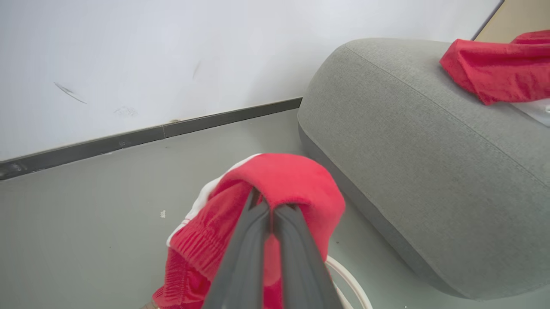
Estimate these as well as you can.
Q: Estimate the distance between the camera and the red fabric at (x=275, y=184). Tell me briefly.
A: The camera is 8.4 cm from the red fabric at (x=275, y=184).
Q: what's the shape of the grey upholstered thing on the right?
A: it's a chunky block with rounded edges.
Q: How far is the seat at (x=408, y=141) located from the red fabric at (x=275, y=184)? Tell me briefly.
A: The distance is about 34.0 cm.
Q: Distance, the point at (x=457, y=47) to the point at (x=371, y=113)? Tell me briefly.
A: I get 16.8 cm.
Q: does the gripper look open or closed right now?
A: it looks closed, or nearly so, around some red fabric.
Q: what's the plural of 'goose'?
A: geese
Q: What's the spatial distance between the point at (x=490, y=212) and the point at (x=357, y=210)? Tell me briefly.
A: approx 27.7 cm
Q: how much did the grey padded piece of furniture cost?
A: can't tell from the photo
